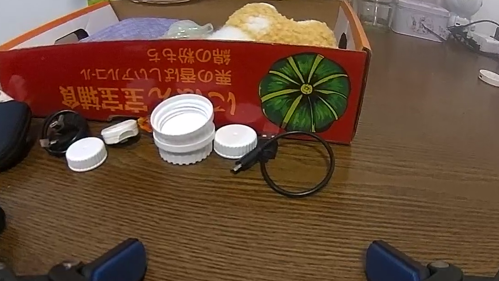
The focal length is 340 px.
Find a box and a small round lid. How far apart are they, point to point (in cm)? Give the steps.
Box: at (265, 87), depth ≈ 22.4 cm
Small round lid: at (234, 140), depth ≈ 22.8 cm
Offset in the image plane ≈ 4.1 cm
Depth offset = 22.8 − 22.4 = 0.4 cm
Distance = √(offset in the image plane² + depth offset²) = √(4.1² + 0.4²) = 4.1 cm
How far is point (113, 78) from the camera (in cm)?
23.5
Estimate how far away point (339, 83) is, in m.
0.214
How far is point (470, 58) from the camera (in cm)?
47.6
